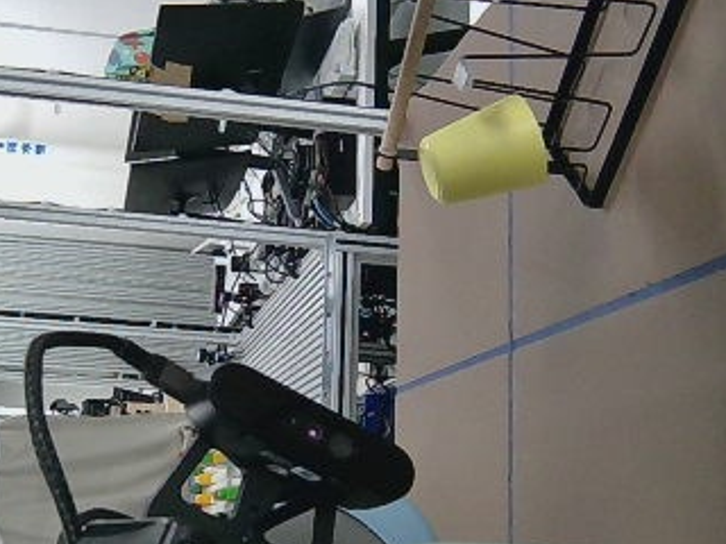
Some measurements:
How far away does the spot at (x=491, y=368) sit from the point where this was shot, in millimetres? Around 1108 mm.
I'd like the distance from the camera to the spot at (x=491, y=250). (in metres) Around 1.141 m.
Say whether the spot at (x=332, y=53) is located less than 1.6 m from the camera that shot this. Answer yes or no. No.
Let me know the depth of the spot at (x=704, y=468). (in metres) Around 0.731 m.
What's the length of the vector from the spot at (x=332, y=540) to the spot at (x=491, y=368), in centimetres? Around 74.5 cm.
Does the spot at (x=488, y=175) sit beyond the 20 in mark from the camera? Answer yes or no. Yes.
